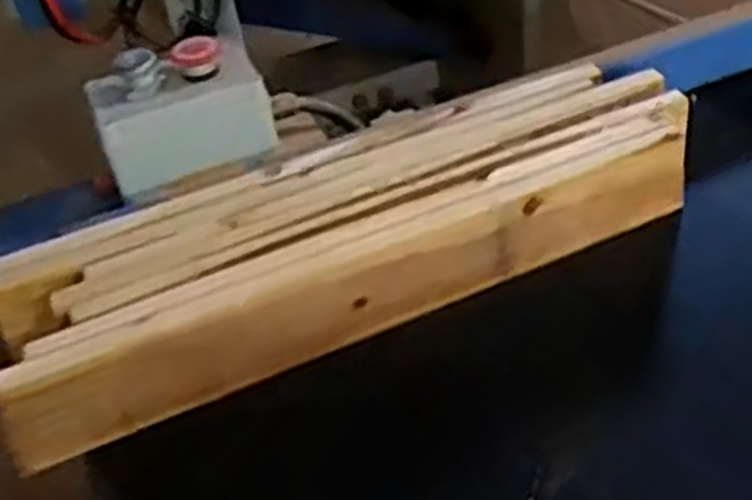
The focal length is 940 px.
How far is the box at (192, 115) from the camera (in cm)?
73.8
